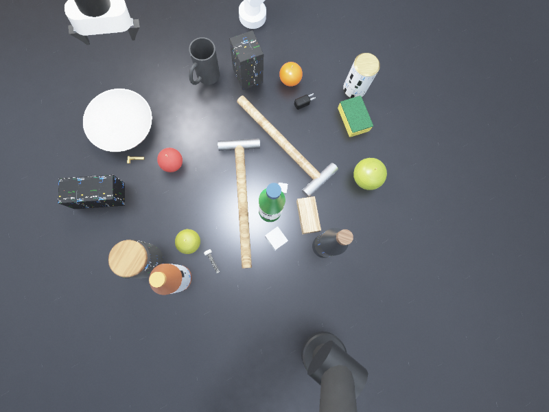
Let me know the depth of the charger at pixel [302, 101].

Its depth is about 37.5 inches.

I'm checking: the jar at pixel [134, 259] further than 37 inches from the camera? (Y/N)

N

Please verify whether the lens is less than 60 inches from the box at pixel [247, 60]. (Y/N)

Y

What's the distance to the spot at [51, 138] from the camera position?

Roughly 36.5 inches.

Judge whether the hammer at pixel [290, 150] lies more than 60 inches away from the camera. (Y/N)

N

Say the depth of the spot at [243, 39].

Its depth is about 33.9 inches.

Is the spot at [231, 33] in excess of 80 inches from the lens? (Y/N)

N

